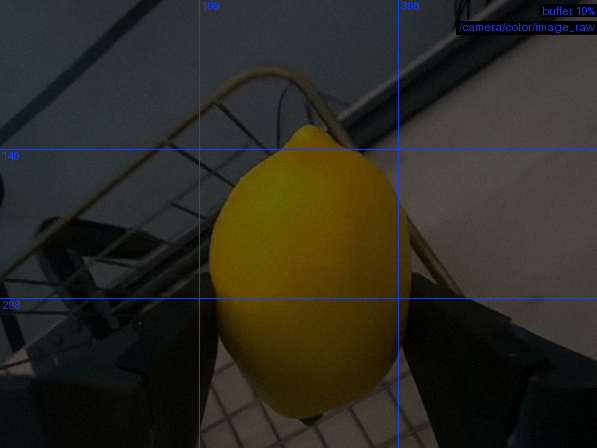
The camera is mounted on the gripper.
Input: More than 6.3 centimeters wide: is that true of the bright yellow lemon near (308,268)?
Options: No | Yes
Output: No
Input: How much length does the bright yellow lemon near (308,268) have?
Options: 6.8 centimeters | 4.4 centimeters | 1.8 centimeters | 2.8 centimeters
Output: 6.8 centimeters
